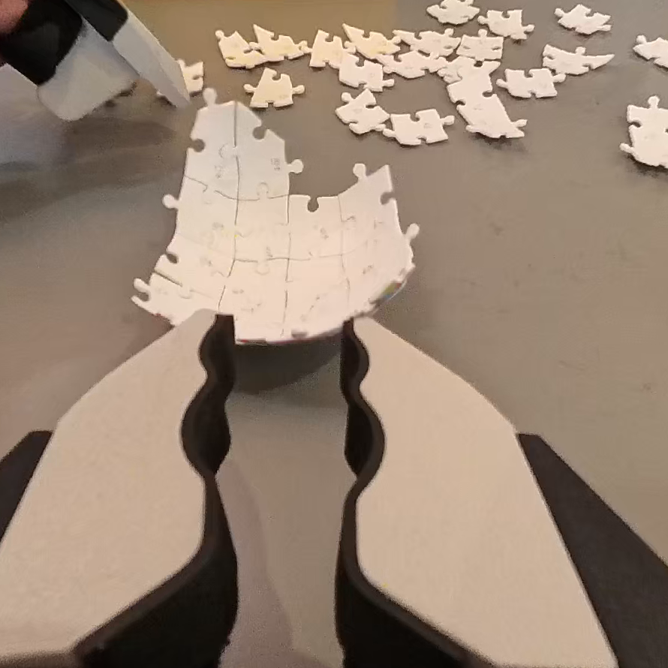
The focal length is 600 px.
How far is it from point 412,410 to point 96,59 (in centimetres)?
26.0

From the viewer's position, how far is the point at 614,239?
301 mm

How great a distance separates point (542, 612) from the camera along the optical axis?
2.66 inches

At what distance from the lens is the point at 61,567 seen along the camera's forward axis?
0.068m

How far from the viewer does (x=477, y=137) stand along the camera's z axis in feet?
1.145

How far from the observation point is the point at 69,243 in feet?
0.919

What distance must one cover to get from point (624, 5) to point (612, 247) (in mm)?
254

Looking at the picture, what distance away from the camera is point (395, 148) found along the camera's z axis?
34.0 centimetres

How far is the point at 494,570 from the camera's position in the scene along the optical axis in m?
0.072

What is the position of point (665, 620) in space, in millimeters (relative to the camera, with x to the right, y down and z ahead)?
(36, 32, 68)

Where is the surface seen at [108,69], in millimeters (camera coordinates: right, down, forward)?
(-107, -123, 286)

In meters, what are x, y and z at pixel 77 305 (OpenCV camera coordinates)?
(-0.112, -0.012, 0.256)

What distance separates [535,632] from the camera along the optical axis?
6.5 cm

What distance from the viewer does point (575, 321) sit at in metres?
0.267
